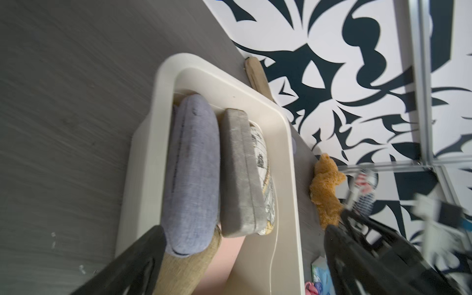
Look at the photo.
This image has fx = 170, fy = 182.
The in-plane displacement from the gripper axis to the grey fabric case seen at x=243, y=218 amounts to 0.1 in to the right and 2.2 in down.
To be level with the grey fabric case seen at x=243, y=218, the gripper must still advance 2.3 in.
